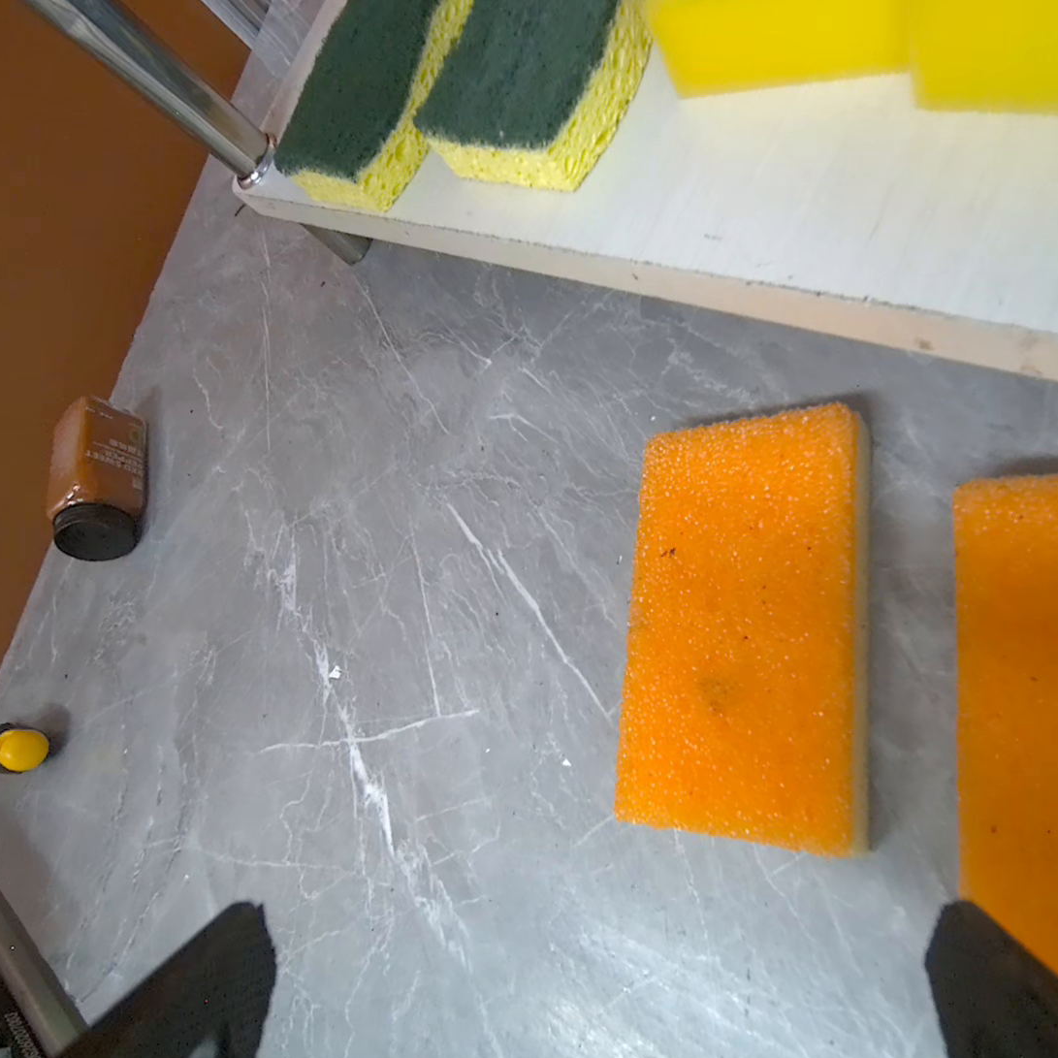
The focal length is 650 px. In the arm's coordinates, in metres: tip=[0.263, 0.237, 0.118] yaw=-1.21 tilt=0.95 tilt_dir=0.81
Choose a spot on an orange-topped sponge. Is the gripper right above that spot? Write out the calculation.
Orange-topped sponge: at (743, 737)
Where the gripper would land: (803, 880)
Offset right in the image ≈ -0.007 m
Offset up in the image ≈ 0.035 m
Image right, in the arm's axes = (cos(yaw), sin(yaw)) = (cos(-1.21), sin(-1.21)) = (0.353, -0.936)
Image up, in the arm's axes = (-sin(yaw), cos(yaw)) = (0.936, 0.353)
Move = offset right * image right + offset up * image up = -0.007 * (0.353, -0.936) + 0.035 * (0.936, 0.353) = (0.030, 0.019) m
Target = tip + move = (0.263, 0.237) + (0.030, 0.019) = (0.293, 0.256) m
Distance to move = sqrt(0.030^2 + 0.019^2) = 0.036 m
Lined up (within 0.02 m)? 0.036 >= 0.02, so no
